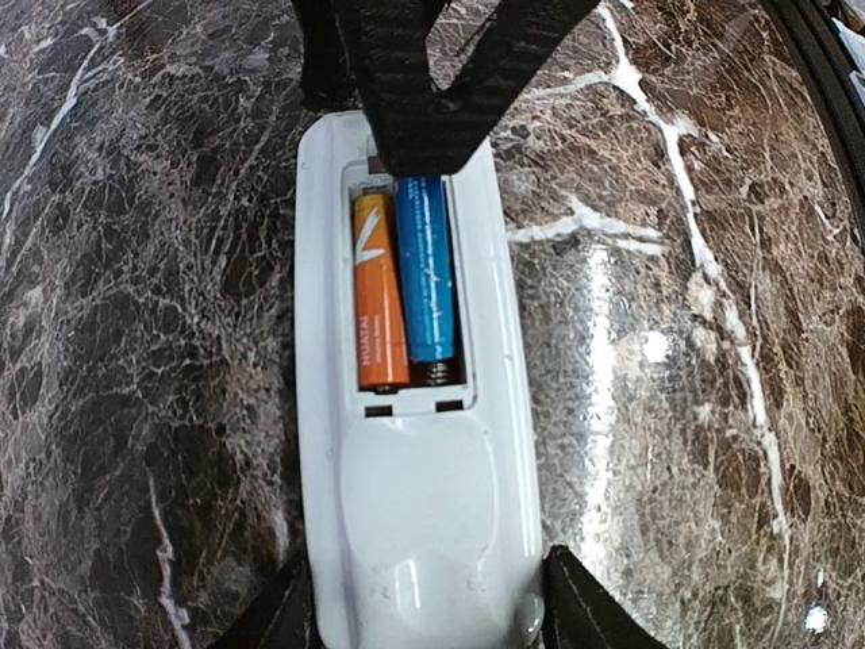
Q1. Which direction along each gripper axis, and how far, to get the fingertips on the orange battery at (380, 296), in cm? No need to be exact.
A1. The fingertips will meet the orange battery at (380, 296) after a gripper-frame move of 1 cm to the left, 5 cm up and 3 cm forward.

